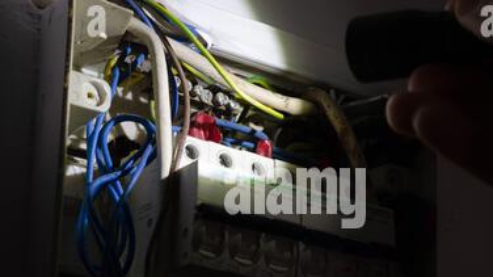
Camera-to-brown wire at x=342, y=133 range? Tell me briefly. Estimated at 88 centimetres.
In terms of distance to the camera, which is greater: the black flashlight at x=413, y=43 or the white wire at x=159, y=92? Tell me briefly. The white wire is deeper.
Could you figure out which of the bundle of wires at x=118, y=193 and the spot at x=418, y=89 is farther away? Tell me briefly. The bundle of wires at x=118, y=193 is further away.
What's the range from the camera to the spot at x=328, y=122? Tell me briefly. Its depth is about 90 centimetres.
